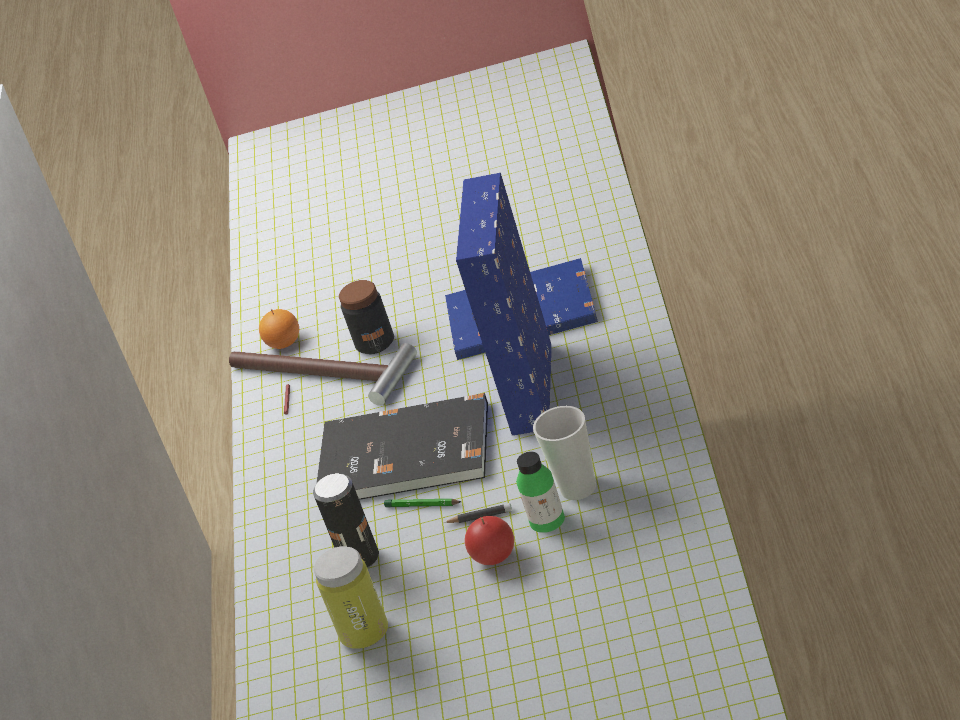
Input: Tell me the distance from the viewpoint to the hammer at pixel (334, 368).
Output: 3.2 meters.
Input: From the viewpoint of this shot, is pixel (218, 617) under 2 meters away?
Output: No.
Input: Quick one: depth of the box at pixel (504, 301)?
Output: 2.9 meters.
Input: Give an estimate of the distance between the hammer at pixel (334, 368) and the cup at pixel (567, 450).
Output: 0.5 meters.
Input: Pixel (398, 433) — depth?
Output: 3.1 meters.
